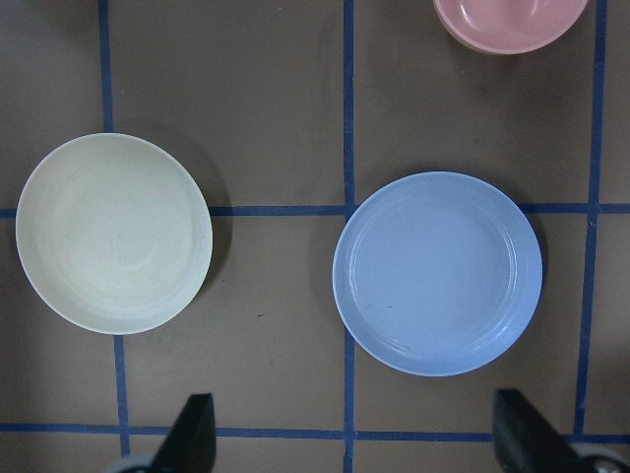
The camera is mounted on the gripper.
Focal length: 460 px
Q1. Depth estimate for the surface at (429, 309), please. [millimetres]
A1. 465 millimetres

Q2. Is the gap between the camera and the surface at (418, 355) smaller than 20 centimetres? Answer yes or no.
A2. no

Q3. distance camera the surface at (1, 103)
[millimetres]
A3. 474 millimetres

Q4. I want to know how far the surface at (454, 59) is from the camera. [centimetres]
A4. 44.2 centimetres

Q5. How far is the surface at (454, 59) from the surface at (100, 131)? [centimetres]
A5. 36.2 centimetres

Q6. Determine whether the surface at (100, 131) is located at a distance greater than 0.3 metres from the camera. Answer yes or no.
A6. yes

